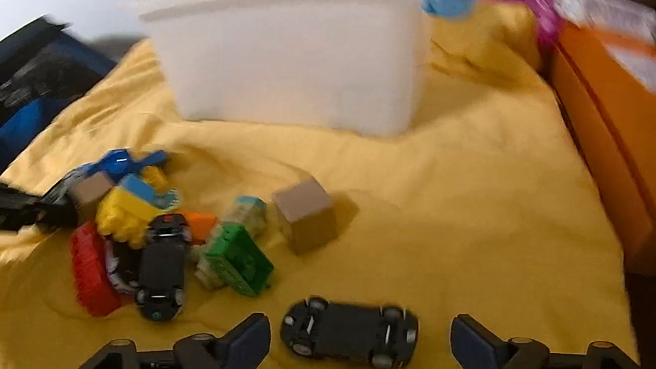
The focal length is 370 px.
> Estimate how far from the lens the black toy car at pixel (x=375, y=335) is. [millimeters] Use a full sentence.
From where the picture was taken, the black toy car at pixel (x=375, y=335) is about 164 mm away.
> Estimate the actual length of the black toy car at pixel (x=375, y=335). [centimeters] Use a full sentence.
The actual length of the black toy car at pixel (x=375, y=335) is close to 6.4 cm.
